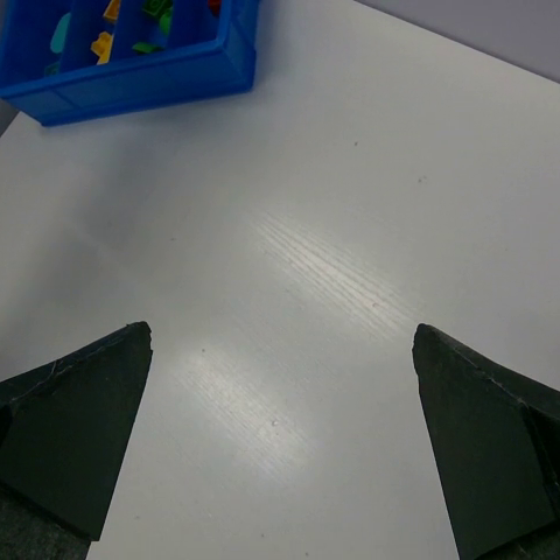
Operator: is the gripper right of the blue container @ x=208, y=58
(yes/no)
Robot: Yes
Operator: how much further does the gripper need to advance to be level with the blue container
(in cm) Spell it out.
Robot: Forty-two centimetres
